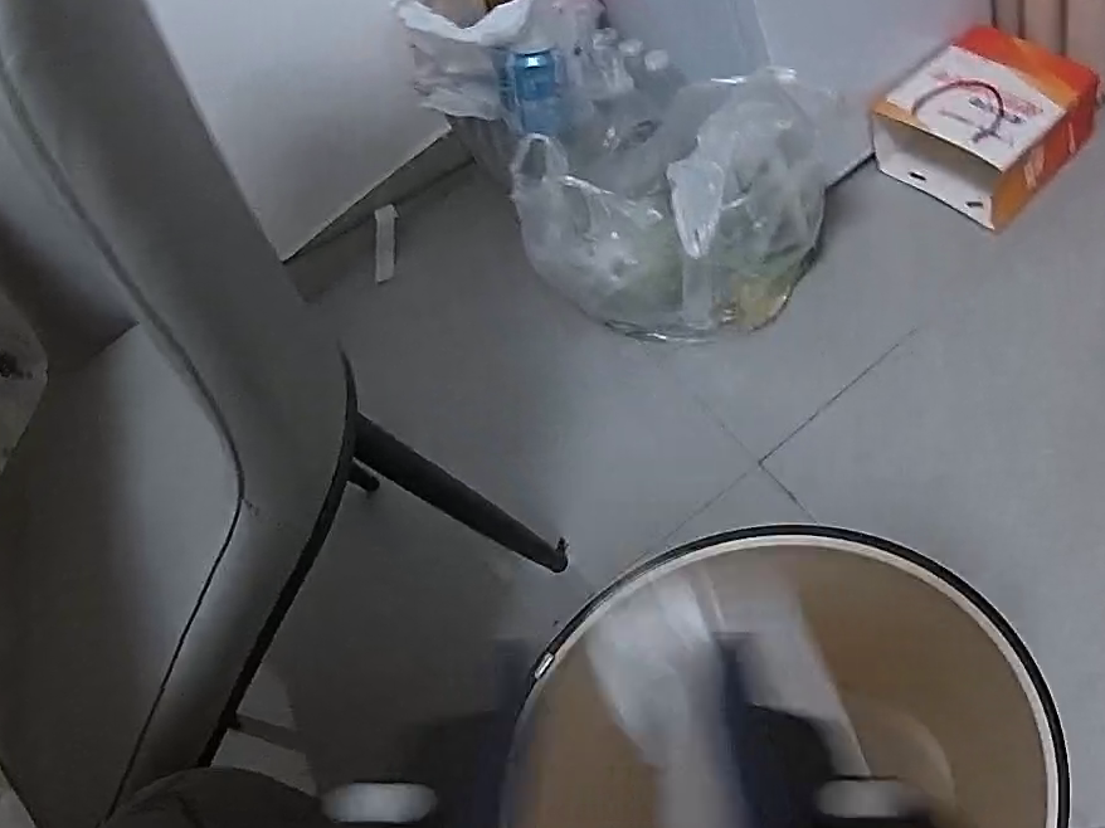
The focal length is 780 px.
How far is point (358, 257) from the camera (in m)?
1.24
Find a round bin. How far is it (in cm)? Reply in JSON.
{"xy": [913, 642], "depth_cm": 33.3}
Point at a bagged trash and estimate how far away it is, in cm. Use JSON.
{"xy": [689, 228], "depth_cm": 75.3}
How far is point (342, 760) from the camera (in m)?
0.82
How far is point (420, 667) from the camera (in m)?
0.85
